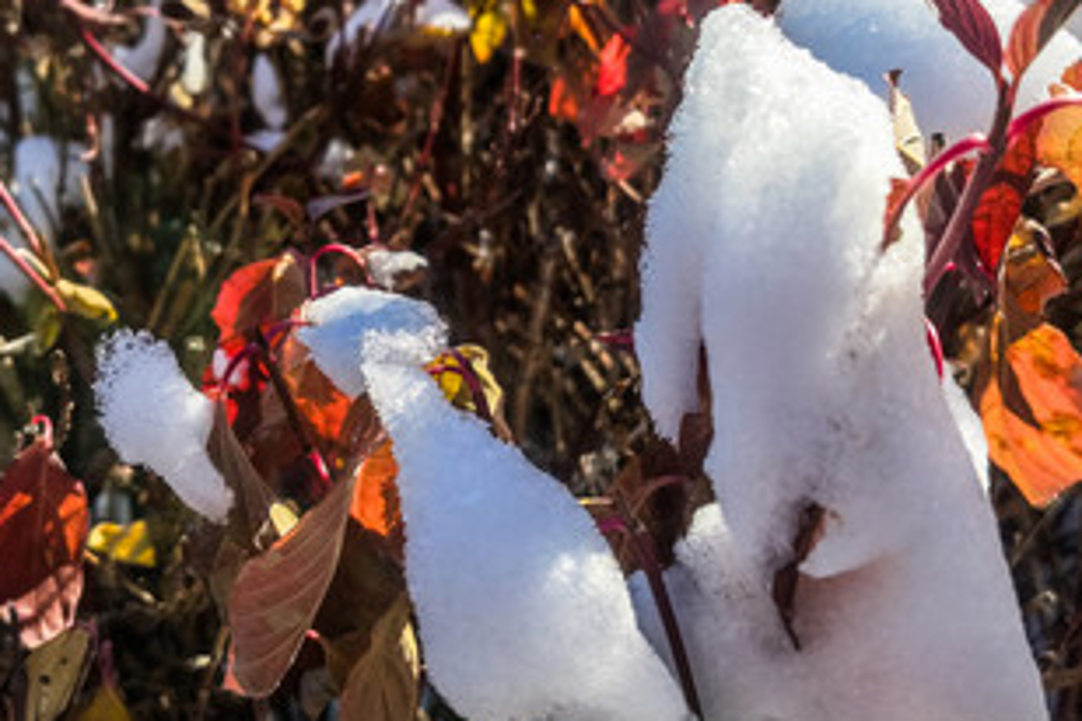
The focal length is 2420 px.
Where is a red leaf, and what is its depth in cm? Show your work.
Pixel: (285, 593)
Edges: (236, 687), (351, 470)
Apparent size = sqrt((351 - 236)^2 + (687 - 470)^2) = 246 px
Physical size: about 5.6 cm
Depth = focal length * physical size / apparent size = 2420 * 5.6 / 246 = 55.1 cm
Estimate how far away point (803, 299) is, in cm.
48.1
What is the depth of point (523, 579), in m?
0.500
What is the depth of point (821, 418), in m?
0.489
